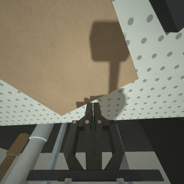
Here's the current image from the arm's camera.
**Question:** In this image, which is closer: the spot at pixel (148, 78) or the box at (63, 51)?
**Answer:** box at (63, 51)

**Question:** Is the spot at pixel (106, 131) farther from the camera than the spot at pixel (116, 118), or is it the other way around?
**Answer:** spot at pixel (106, 131)

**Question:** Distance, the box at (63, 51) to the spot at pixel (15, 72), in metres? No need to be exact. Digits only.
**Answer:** 0.08

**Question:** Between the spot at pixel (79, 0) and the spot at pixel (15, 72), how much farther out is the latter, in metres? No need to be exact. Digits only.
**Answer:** 0.04

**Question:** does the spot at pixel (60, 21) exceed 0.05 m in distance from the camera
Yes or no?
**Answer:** yes

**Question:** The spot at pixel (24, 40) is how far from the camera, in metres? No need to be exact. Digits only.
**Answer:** 0.08

